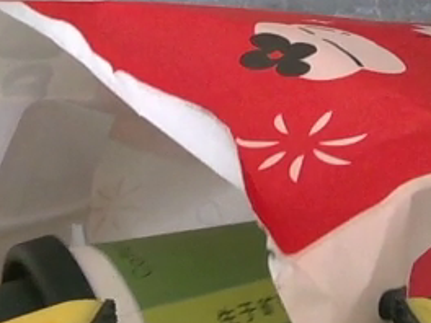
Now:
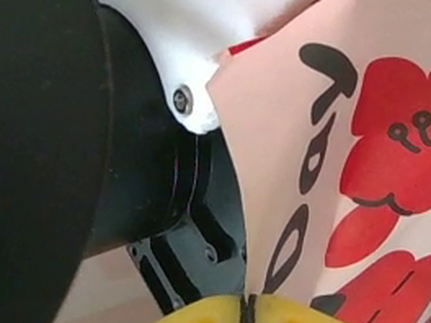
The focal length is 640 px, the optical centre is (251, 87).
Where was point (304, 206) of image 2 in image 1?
moved
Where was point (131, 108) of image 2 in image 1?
out of view
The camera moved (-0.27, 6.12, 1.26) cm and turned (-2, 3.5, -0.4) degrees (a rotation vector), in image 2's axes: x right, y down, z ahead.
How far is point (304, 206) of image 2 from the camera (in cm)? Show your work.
Same point in image 1: it moved, so can't triangulate
Depth by eye: about 11.7 cm
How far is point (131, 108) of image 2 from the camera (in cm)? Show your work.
Same point in image 1: out of view, so can't triangulate
Depth by eye: about 12.5 cm
